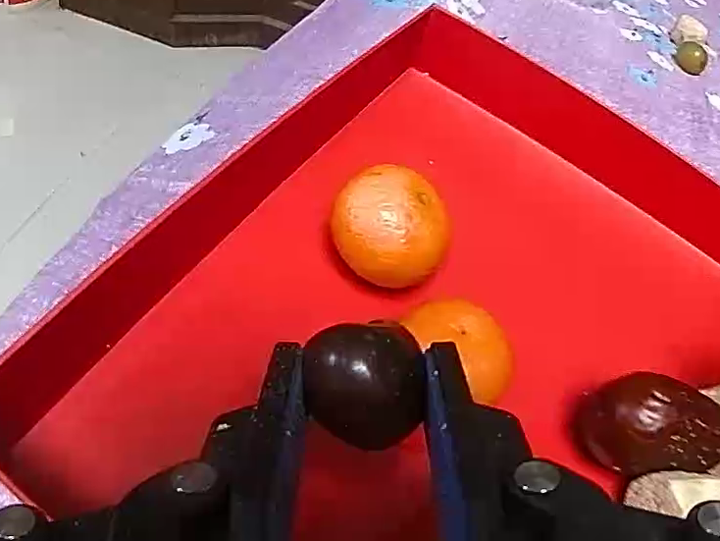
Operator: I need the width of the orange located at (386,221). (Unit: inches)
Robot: 1.4 in.
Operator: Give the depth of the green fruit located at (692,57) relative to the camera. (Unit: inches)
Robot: 15.2 in.
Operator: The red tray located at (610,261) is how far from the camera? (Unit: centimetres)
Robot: 22.2 cm.
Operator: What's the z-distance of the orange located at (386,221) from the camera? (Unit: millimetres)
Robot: 164 mm.
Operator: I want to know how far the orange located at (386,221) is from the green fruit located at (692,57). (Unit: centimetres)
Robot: 33.9 cm.
